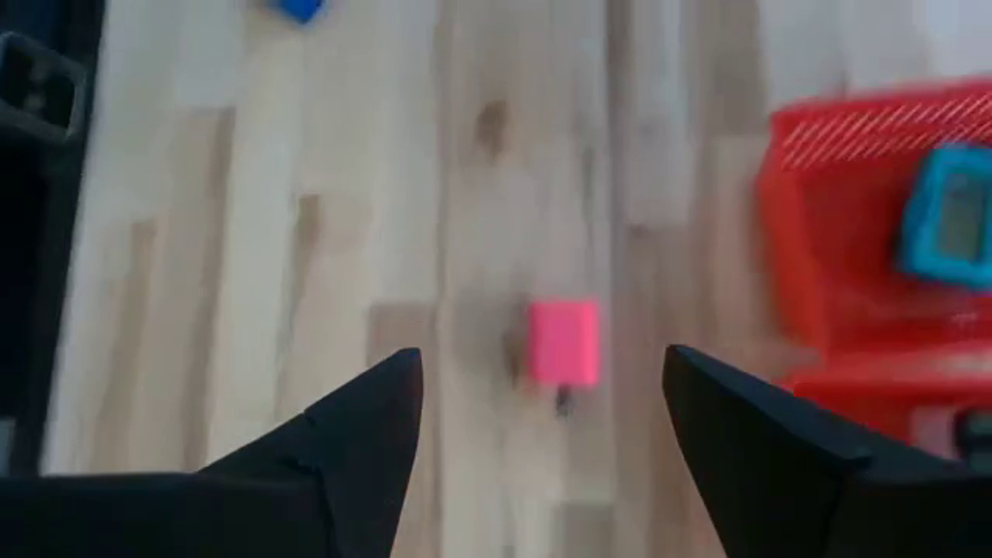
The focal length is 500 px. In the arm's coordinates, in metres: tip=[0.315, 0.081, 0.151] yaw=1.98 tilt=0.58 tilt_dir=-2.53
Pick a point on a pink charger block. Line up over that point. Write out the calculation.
Pink charger block: at (563, 320)
Where the gripper would land: (565, 376)
Offset right in the picture ≈ -0.001 m
Offset up in the picture ≈ 0.026 m
Picture right, in the arm's axes = (cos(yaw), sin(yaw)) = (cos(1.98), sin(1.98)) = (-0.398, 0.917)
Picture up, in the arm's axes = (-sin(yaw), cos(yaw)) = (-0.917, -0.398)
Move = offset right × picture right + offset up × picture up = -0.001 × (-0.398, 0.917) + 0.026 × (-0.917, -0.398) = (-0.023, -0.011) m
Goal = tip + move = (0.315, 0.081) + (-0.023, -0.011) = (0.292, 0.070) m
Length of the move = √((-0.023)² + (-0.011)²) = 0.025 m
Lined up to begin with (within 0.02 m)? 0.025 ≥ 0.02, so no
